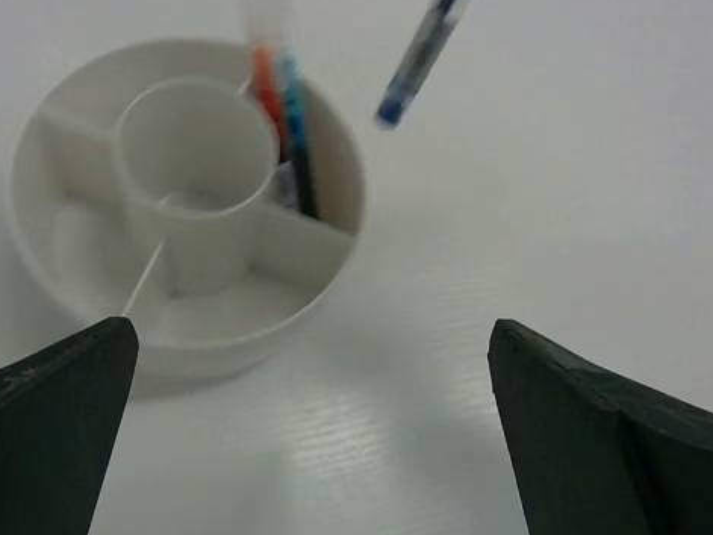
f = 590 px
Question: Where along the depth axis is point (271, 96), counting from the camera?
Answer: About 271 mm

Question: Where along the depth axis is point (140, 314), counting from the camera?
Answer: About 236 mm

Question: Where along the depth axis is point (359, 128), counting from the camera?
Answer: About 390 mm

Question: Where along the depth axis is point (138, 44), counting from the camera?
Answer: About 261 mm

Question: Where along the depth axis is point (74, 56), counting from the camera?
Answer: About 358 mm

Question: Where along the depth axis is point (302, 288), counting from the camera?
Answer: About 303 mm

